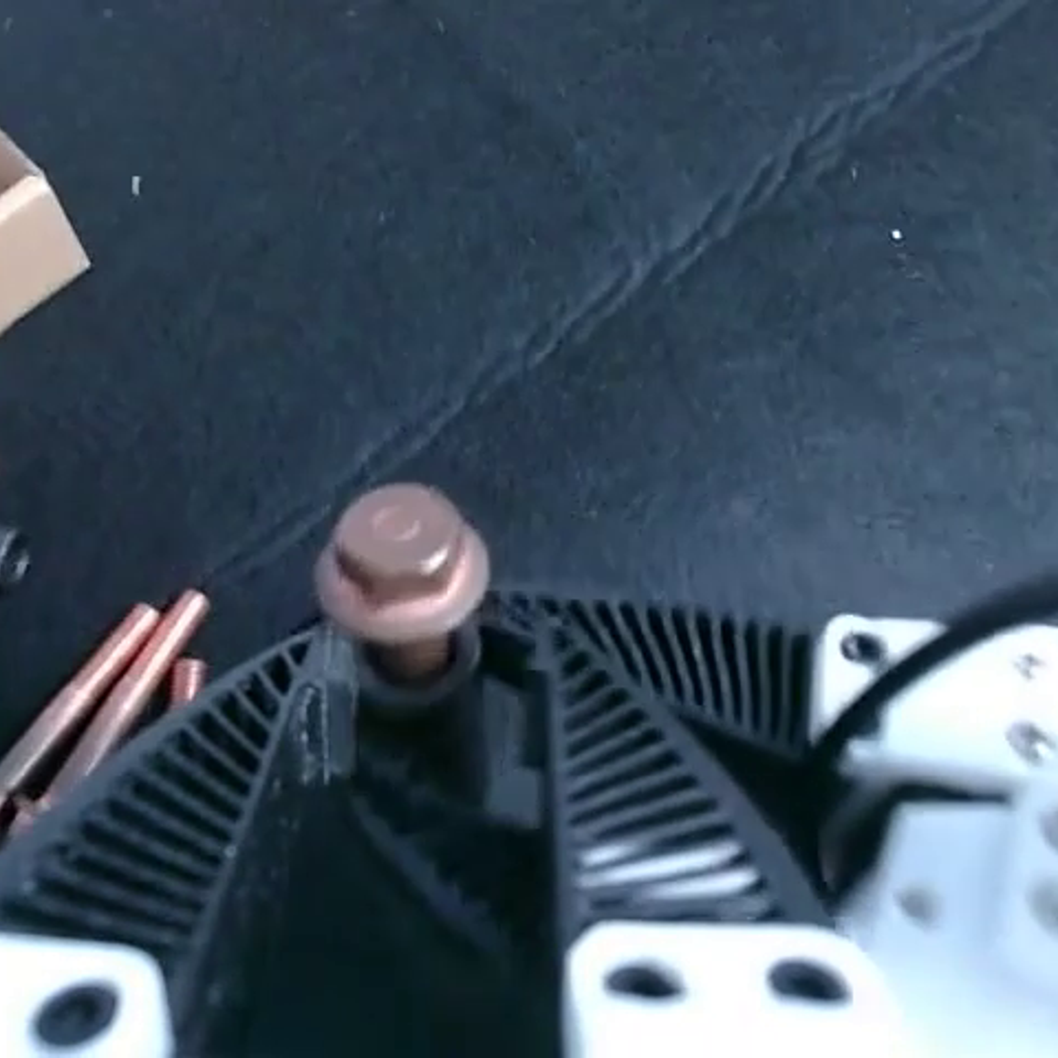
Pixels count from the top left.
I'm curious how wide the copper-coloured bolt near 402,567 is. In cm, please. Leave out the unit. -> 1.8
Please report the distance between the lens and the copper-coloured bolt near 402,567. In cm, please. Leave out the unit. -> 10.9
